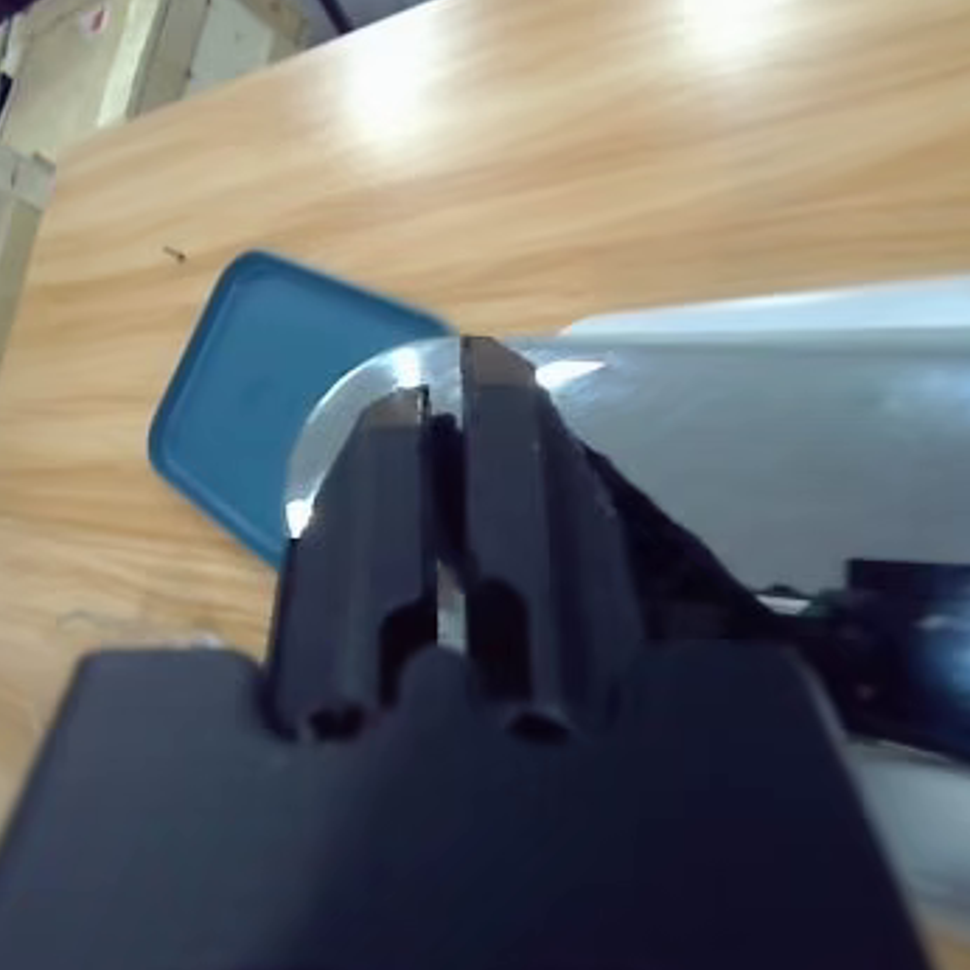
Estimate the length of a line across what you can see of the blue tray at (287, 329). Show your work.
Physical size ≈ 17.6 cm
Edge pixels: (188, 499), (348, 286)
Size in pixels = √((348 - 188)² + (499 - 286)²) = 266 px
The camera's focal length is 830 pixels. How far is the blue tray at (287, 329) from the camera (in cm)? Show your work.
Distance from the camera = focal length × physical size / size in pixels = 830 × 17.6 / 266 = 54.9 cm
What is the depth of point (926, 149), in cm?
33.1
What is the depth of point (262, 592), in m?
0.491
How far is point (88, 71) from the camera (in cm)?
124.5
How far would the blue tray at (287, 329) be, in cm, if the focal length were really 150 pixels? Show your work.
Distance from the camera = focal length × physical size / size in pixels = 150 × 17.6 / 266 = 9.9 cm
